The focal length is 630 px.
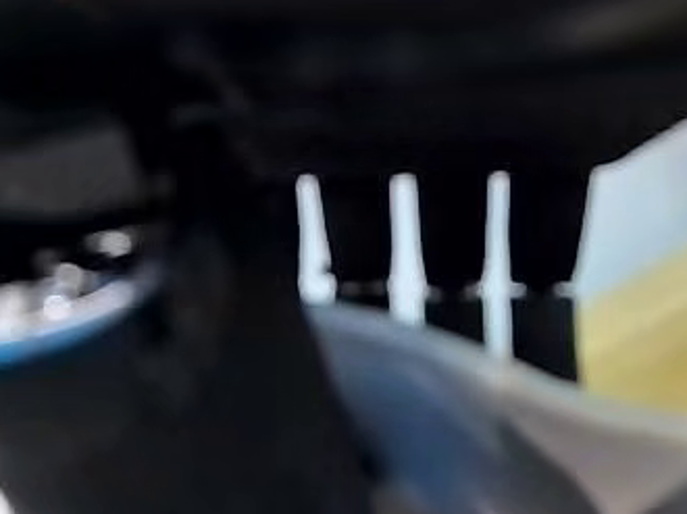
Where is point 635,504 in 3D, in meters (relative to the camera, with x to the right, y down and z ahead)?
(0.043, 0.037, 0.086)

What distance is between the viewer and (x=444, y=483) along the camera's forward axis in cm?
9.5

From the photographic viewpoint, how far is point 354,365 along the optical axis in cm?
9.7

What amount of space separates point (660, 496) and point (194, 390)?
0.070 meters

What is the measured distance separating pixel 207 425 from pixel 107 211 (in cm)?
2.0

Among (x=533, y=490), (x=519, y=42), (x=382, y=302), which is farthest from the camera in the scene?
(x=382, y=302)

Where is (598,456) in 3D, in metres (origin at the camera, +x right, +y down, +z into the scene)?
(0.038, 0.030, 0.087)

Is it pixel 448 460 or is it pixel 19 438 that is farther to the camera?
pixel 448 460

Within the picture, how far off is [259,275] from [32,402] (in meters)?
0.020

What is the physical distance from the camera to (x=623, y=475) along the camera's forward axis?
8.6cm

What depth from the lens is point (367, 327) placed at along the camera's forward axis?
3.78 inches

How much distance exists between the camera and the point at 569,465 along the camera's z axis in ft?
0.289

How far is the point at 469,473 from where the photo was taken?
3.69 inches

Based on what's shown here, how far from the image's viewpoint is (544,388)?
0.296 feet

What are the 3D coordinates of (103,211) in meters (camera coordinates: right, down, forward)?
(-0.020, -0.004, 0.057)

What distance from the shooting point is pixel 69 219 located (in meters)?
0.057

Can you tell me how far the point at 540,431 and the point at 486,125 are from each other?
5.1 cm

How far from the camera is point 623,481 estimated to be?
0.086 metres

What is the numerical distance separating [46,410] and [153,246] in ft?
0.050

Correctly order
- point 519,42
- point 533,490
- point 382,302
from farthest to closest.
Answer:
1. point 382,302
2. point 533,490
3. point 519,42

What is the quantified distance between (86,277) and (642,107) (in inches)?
2.01

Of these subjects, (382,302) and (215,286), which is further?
(382,302)
